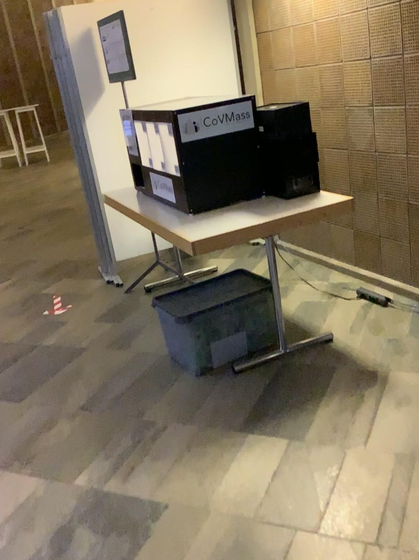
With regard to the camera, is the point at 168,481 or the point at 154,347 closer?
the point at 168,481

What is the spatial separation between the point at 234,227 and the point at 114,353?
1.13 meters

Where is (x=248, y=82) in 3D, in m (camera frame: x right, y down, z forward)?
(0.29, -1.47, 4.48)

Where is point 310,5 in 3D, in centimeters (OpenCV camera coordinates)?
(61, -164, 359)

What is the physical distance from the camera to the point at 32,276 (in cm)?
499

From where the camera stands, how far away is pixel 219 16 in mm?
4463

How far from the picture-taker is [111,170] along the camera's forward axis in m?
4.24

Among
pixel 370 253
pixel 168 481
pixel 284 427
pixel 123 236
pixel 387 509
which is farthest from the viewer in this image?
pixel 123 236

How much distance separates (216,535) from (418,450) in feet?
2.62

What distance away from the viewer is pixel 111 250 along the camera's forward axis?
4629mm

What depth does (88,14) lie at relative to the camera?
4.14 metres

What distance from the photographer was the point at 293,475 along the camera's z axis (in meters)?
2.18

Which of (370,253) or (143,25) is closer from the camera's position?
(370,253)

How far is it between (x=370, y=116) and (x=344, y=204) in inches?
30.8

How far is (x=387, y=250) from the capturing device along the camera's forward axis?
3629 millimetres

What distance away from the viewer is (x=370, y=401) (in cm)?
254

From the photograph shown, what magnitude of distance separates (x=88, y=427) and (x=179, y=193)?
122cm

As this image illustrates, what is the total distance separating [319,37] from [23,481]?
2912mm

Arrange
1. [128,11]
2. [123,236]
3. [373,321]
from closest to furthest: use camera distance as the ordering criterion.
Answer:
[373,321] → [128,11] → [123,236]

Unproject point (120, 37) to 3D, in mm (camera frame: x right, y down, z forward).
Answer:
(-577, -1568, 3880)

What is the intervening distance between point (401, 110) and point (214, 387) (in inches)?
68.2

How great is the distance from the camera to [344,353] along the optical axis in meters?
2.99

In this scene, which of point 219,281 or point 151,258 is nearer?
point 219,281
